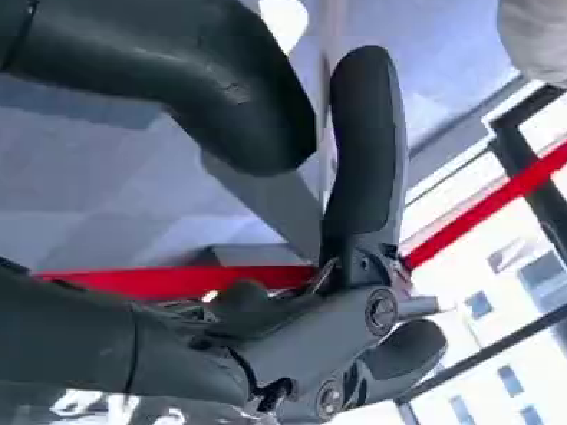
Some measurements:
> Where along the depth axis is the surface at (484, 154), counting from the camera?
12.3 feet
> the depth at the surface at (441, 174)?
12.2 feet
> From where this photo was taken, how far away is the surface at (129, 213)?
8.8 feet
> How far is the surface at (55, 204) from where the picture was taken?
7.7 feet
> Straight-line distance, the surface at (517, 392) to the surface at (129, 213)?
7.8 feet
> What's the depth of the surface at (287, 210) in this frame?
4.3 feet
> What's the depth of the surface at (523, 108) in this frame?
11.7 feet
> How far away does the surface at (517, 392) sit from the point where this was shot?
11.4 feet
